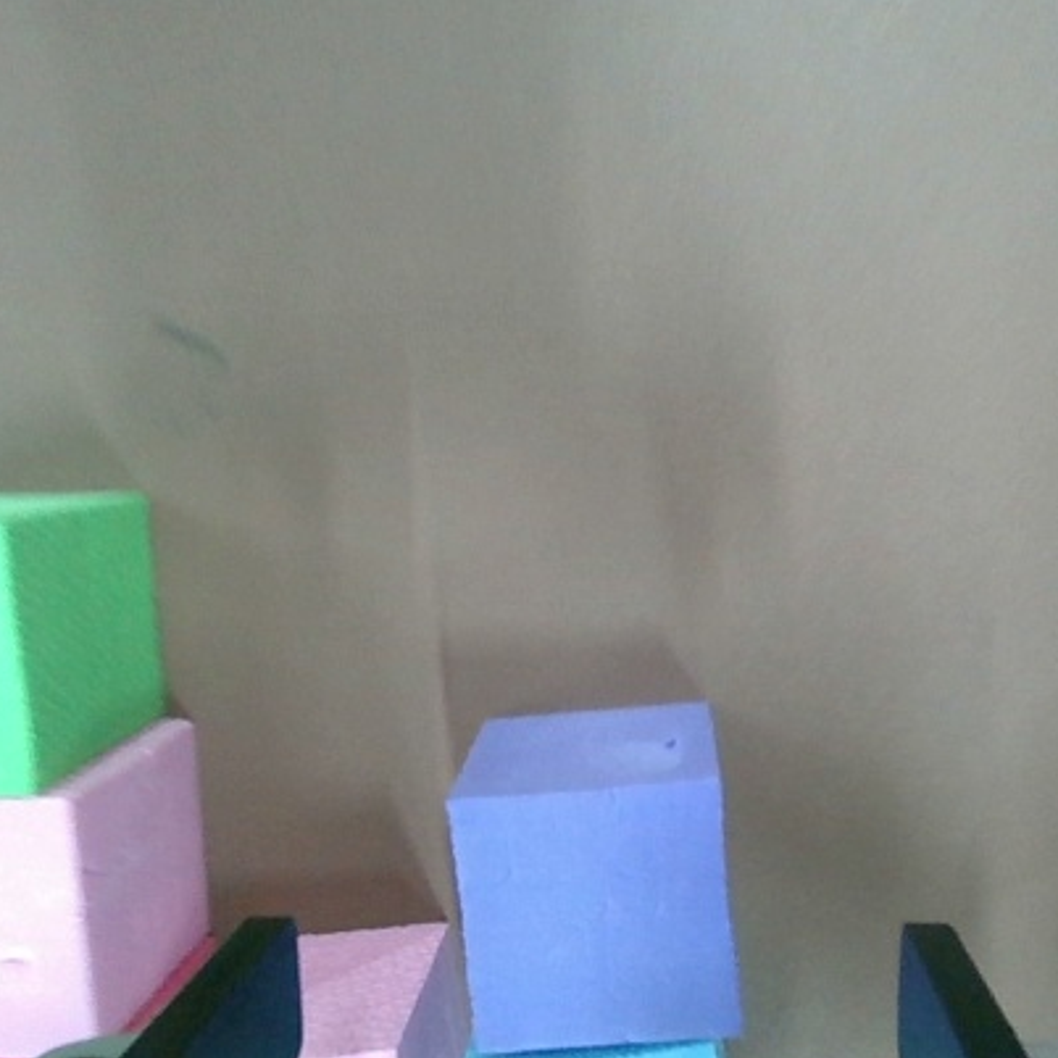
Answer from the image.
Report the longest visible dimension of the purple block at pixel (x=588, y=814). 3.1 in
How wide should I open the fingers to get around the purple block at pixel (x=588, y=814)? 2.2 in
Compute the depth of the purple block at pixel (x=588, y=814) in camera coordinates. 8.1 in
